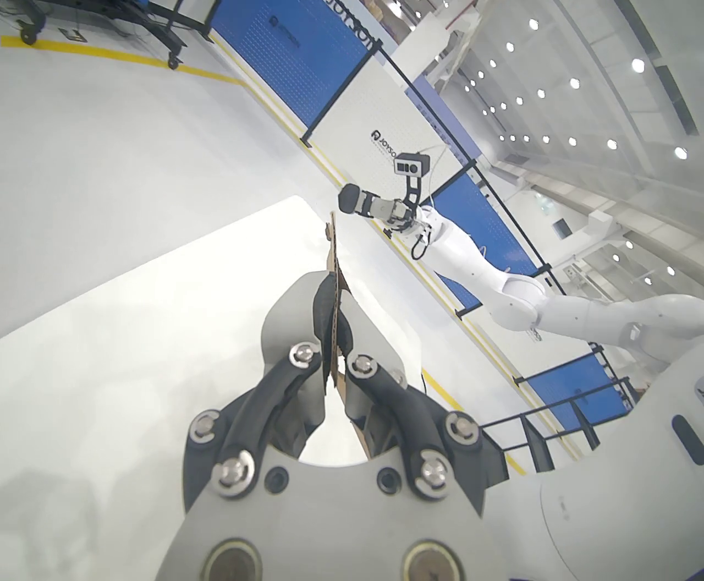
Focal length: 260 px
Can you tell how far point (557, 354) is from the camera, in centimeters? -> Roughly 326.4 centimeters from the viewpoint.
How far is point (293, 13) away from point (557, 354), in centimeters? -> Somewhere around 486.1 centimeters.
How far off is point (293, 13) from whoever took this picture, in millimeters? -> Roughly 2353 millimeters from the viewpoint.
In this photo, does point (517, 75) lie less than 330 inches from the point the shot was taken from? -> Yes.
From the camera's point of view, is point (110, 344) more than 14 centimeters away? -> Yes.
